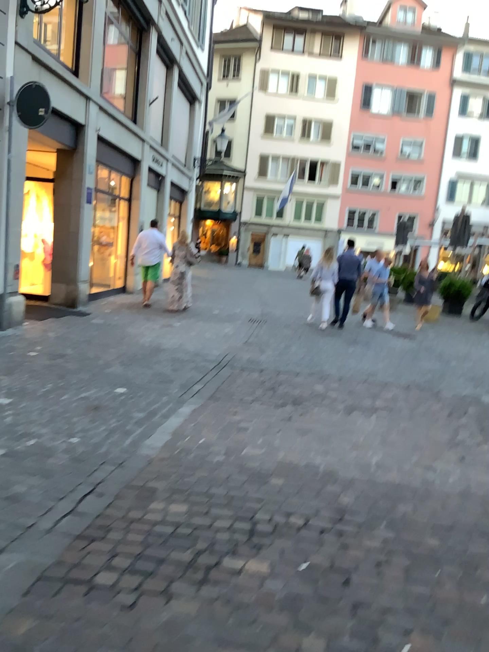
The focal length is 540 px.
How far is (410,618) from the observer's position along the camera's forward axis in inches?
80.2

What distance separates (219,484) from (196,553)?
0.75 metres

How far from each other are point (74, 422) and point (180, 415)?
0.86 meters

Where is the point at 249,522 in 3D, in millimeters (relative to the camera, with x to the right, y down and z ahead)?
(30, 1011, 2688)

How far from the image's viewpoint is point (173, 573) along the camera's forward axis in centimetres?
221

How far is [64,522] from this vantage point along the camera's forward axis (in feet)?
8.44

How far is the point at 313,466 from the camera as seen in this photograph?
3523mm

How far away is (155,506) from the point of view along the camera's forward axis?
2.79 metres

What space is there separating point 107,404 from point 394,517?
2472mm

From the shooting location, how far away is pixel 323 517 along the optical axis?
9.22 ft

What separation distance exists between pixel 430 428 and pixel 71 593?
350 cm

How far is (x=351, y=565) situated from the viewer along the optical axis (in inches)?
93.3

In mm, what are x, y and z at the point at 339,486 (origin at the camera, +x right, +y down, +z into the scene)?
(569, 1002, 3229)

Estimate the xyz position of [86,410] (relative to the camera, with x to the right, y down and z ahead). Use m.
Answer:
(-1.22, 0.71, 4.22)

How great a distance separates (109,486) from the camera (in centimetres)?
299

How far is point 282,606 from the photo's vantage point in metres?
2.04
